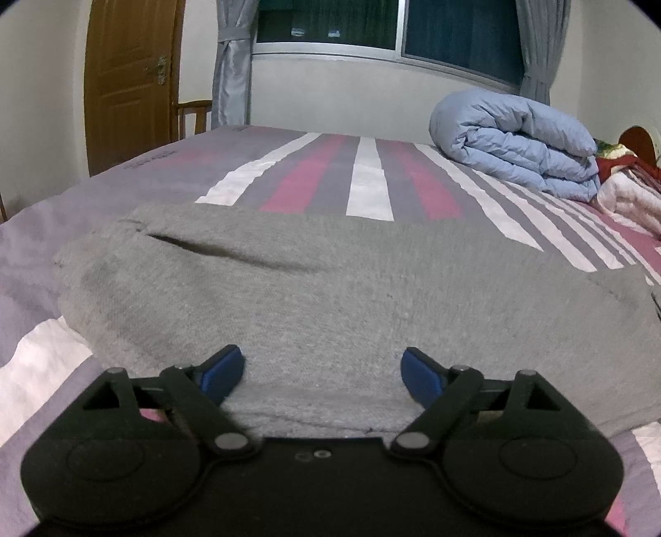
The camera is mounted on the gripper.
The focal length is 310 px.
[request] Quick one: the spot at pixel (x=456, y=273) or the spot at pixel (x=161, y=101), which is farther out from the camera?
[reply] the spot at pixel (x=161, y=101)
[request] Depth-wise, which is further back, the spot at pixel (x=196, y=102) or the spot at pixel (x=467, y=293)?
[reply] the spot at pixel (x=196, y=102)
[request] How do the spot at pixel (x=472, y=52) and the spot at pixel (x=303, y=293) compare, which is closer to the camera?
[reply] the spot at pixel (x=303, y=293)
[request] The spot at pixel (x=498, y=91): less than 95 cm from camera? Write 1 for yes and 0 for no.
[reply] 0
[request] Can you estimate how far the spot at pixel (x=161, y=101) is from the spot at pixel (x=303, y=293)? Report lengths in cm.
[reply] 179.0 cm
